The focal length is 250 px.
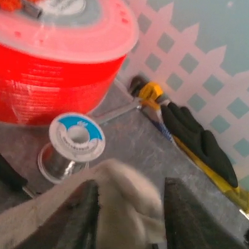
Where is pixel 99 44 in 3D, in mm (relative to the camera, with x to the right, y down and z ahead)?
(-31, -99, 301)

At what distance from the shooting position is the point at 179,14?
1.284 feet

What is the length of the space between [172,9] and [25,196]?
1.154ft

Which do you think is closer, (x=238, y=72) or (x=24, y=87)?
(x=24, y=87)

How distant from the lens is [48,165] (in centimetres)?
29.4

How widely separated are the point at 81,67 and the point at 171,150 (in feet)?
0.733

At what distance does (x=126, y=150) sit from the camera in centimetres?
38.2

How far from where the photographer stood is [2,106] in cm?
29.6

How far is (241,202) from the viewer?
15.74 inches

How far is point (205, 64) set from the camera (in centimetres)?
39.4

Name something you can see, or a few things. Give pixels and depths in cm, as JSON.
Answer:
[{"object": "black glove", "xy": [198, 142], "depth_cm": 41.1}]

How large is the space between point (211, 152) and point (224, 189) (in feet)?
0.214

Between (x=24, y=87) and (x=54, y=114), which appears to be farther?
(x=54, y=114)

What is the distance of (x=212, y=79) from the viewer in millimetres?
397

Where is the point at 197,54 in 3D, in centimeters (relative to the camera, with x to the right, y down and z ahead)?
(12.1, -11.5, 39.7)

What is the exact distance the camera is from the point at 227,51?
364 mm

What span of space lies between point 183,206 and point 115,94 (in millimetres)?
396

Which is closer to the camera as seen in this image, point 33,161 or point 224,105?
point 33,161
